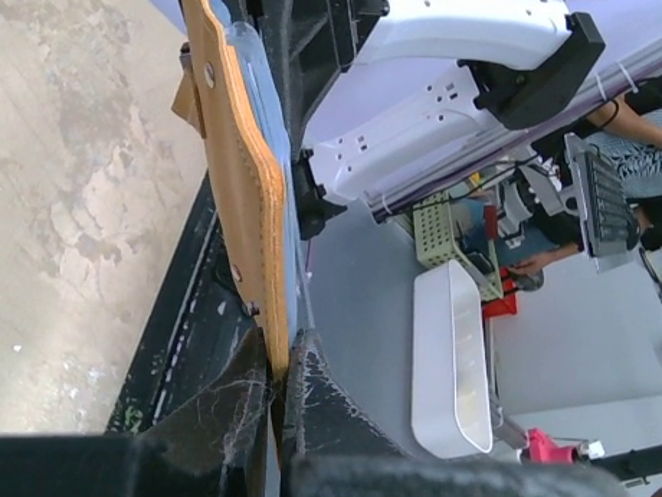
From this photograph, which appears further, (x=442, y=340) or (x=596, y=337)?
(x=596, y=337)

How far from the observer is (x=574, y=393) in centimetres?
267.7

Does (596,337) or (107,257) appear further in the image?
(596,337)

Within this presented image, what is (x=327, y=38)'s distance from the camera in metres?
0.235

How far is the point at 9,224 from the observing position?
0.478 m

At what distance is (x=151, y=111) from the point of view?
68.2 cm

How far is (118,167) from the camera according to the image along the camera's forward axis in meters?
0.603

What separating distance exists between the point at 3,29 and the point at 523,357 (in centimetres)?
290.6

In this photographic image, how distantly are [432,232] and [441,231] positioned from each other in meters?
0.018

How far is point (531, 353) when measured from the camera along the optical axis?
297.8cm

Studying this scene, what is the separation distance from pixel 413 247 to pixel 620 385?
198.5 cm

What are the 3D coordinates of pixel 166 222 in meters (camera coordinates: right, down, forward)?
(-0.186, -0.029, 0.628)

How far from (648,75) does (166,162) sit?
667mm

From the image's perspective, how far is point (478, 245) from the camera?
1.149m

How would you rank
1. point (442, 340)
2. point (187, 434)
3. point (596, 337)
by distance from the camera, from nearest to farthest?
point (187, 434) < point (442, 340) < point (596, 337)

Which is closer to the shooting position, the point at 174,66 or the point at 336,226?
the point at 174,66

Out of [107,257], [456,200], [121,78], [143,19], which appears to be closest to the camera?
[107,257]

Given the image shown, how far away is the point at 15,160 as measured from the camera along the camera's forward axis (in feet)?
1.665

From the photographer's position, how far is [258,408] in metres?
0.092

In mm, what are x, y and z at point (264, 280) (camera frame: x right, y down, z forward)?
(-14, 6, 115)

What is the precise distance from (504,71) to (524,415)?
2519mm

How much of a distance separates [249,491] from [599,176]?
85.7cm

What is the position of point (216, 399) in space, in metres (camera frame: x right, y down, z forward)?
(-0.019, 0.025, 0.093)
